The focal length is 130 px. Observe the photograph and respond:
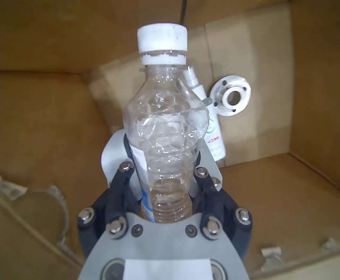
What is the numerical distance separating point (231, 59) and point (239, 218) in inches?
7.38

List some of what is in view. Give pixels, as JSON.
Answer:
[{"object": "box", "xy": [52, 119]}, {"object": "clear bottle", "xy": [165, 119]}]

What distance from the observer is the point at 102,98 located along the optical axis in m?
0.19

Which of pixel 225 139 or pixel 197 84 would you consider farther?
pixel 225 139

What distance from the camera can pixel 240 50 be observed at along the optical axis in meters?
0.16

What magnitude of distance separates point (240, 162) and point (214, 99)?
0.435 feet

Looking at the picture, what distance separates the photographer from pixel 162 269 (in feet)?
0.15

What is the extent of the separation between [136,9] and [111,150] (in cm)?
10.6

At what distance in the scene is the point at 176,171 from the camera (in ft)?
0.31

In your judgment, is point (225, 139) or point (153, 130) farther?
point (225, 139)

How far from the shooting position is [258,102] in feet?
0.61

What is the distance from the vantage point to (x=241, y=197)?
0.17m

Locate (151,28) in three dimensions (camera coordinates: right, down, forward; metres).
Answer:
(-0.008, -0.063, 0.068)

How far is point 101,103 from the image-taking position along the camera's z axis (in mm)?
196

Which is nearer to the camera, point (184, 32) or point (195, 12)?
point (184, 32)

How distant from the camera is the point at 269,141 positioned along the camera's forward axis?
21.0 centimetres

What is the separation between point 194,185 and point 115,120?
165 mm

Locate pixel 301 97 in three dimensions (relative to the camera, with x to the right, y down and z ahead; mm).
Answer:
(197, -63, 167)
